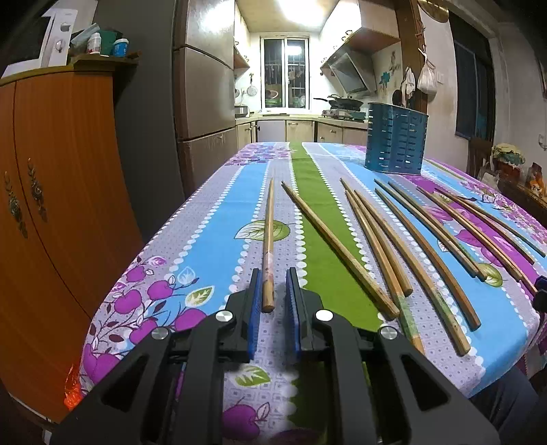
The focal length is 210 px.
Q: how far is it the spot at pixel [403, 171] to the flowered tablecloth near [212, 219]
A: 38.4 cm
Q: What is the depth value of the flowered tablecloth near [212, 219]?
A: 20.8 cm
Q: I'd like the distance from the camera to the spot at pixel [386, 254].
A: 14.9 cm
